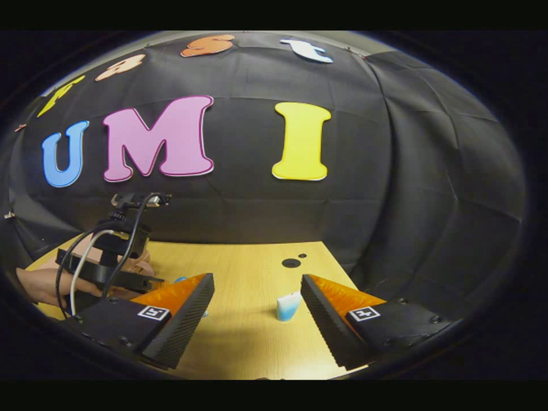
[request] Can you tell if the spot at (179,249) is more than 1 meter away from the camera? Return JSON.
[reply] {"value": false}
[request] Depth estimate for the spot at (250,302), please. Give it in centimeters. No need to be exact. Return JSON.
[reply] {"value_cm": 31}
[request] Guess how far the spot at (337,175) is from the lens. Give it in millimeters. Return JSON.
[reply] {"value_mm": 495}
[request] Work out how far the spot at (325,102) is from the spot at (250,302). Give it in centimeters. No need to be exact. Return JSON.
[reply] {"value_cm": 60}
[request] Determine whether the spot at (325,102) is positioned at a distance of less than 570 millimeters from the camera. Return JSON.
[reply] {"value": true}
